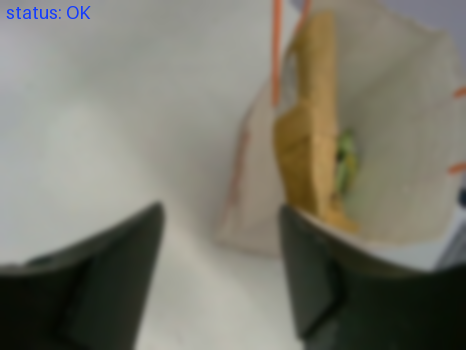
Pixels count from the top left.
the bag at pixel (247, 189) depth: 23.8cm
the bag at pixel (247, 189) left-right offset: 1.8cm right
